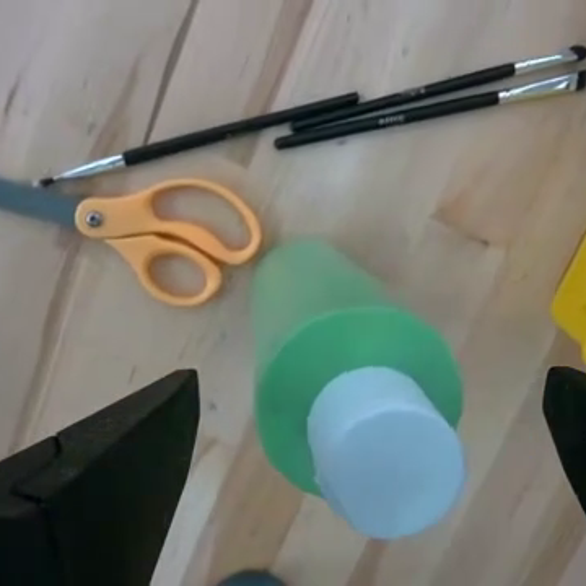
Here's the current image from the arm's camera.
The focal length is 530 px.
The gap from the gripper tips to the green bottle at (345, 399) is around 1.1 centimeters.
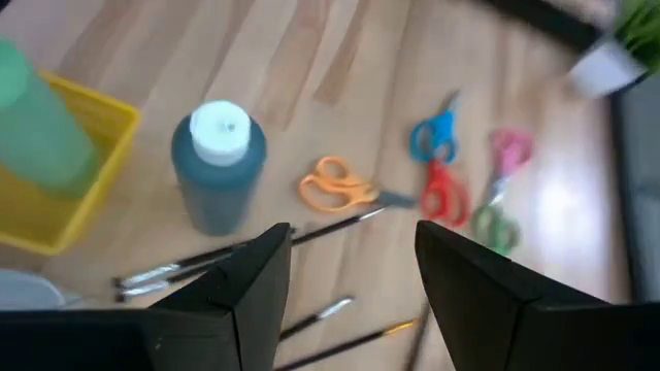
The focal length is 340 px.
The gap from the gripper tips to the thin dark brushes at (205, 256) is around 21.0 centimeters.
